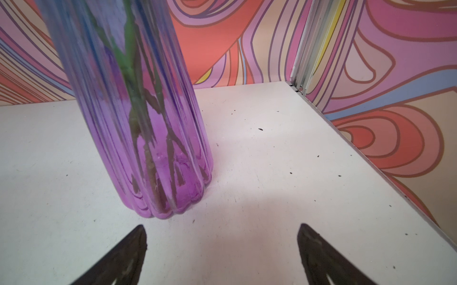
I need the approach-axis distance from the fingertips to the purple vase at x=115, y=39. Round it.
roughly 3 centimetres

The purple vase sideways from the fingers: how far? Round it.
5 centimetres left

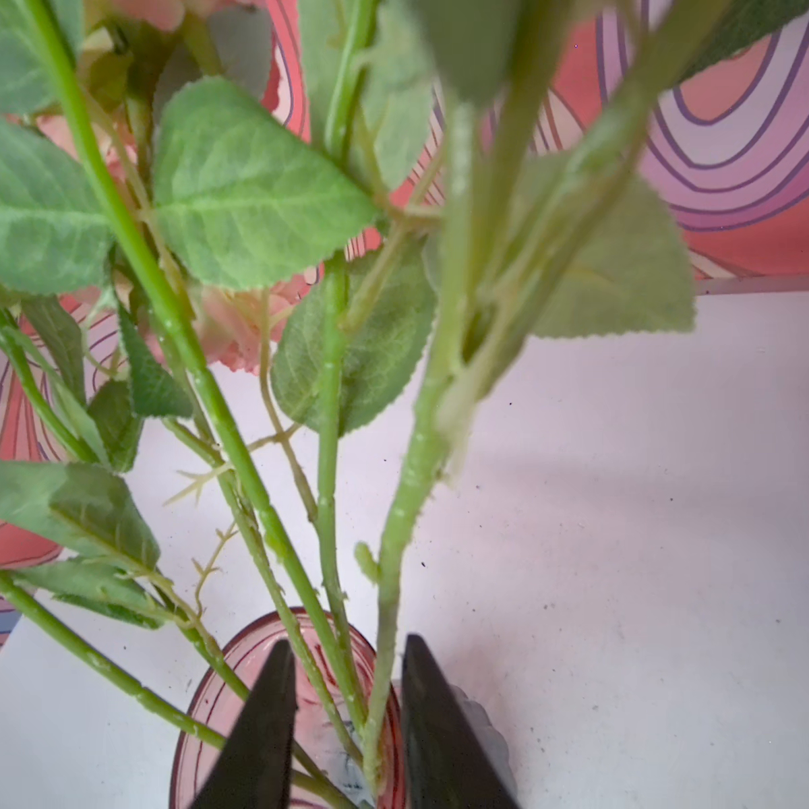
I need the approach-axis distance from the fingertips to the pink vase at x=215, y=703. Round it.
roughly 6 centimetres

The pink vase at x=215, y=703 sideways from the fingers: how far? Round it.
5 centimetres left

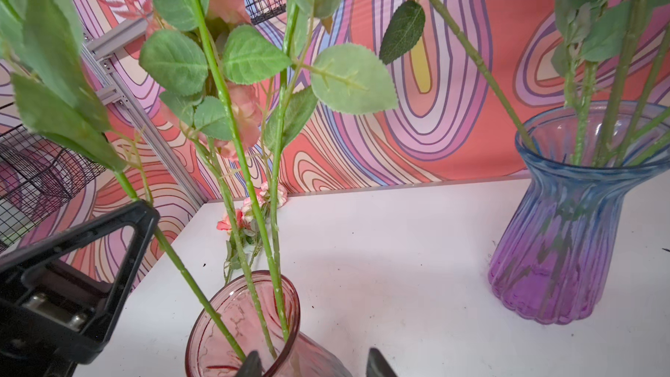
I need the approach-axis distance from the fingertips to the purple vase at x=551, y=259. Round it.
roughly 15 centimetres

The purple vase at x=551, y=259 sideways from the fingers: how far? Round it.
26 centimetres right

